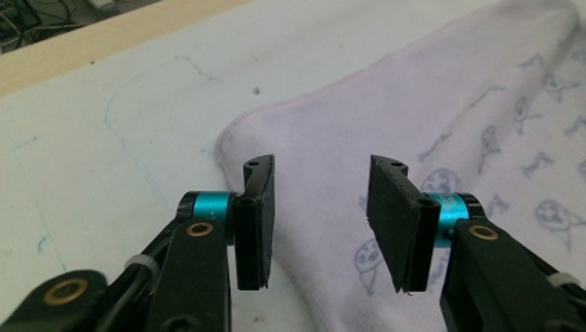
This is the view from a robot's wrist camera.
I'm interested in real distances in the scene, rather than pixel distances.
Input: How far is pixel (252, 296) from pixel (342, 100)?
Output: approximately 5.5 inches
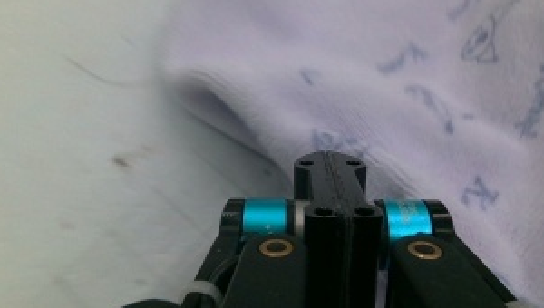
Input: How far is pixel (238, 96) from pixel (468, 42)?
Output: approximately 4.5 inches
